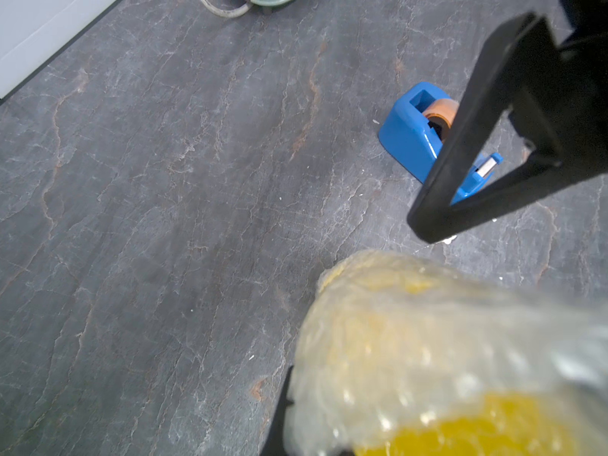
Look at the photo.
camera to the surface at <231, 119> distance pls I'd say 30.3 centimeters.
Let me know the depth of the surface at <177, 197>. 27.6 centimeters from the camera.
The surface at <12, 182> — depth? It's 28.2 centimeters away.
